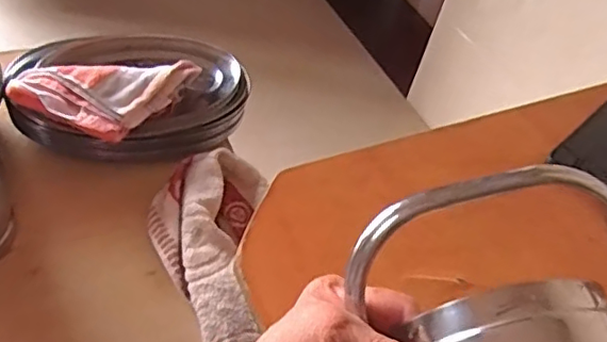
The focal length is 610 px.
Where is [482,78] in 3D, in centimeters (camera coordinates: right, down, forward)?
(39.4, -20.5, 139.5)

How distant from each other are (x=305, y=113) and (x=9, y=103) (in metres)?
1.17

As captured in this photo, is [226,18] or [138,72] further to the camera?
[226,18]

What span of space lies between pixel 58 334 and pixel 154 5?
4.548 ft

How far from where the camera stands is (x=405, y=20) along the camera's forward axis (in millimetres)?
2077

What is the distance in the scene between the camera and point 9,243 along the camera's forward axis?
69.9 cm

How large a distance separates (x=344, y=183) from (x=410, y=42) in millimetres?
1640

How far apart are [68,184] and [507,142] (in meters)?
0.53

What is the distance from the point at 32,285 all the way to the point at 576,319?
574 mm

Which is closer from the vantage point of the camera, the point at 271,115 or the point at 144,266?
the point at 144,266

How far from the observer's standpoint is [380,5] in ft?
6.79

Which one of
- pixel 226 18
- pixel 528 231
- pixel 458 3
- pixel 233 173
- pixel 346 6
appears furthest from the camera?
pixel 346 6

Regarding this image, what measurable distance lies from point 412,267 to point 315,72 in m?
1.41

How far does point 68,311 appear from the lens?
666 mm

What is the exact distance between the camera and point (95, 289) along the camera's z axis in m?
0.69

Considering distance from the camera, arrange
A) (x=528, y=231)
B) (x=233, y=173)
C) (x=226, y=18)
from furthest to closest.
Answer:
(x=226, y=18) → (x=233, y=173) → (x=528, y=231)

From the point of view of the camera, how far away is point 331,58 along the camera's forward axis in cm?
184.8

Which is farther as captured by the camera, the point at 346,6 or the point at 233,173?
the point at 346,6

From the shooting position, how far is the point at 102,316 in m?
0.67

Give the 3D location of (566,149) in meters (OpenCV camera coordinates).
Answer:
(0.251, -0.021, 0.614)

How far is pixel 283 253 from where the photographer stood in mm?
507

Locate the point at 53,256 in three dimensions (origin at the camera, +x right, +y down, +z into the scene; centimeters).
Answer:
(-30.1, 10.3, 70.8)

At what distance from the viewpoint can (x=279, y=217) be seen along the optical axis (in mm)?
517
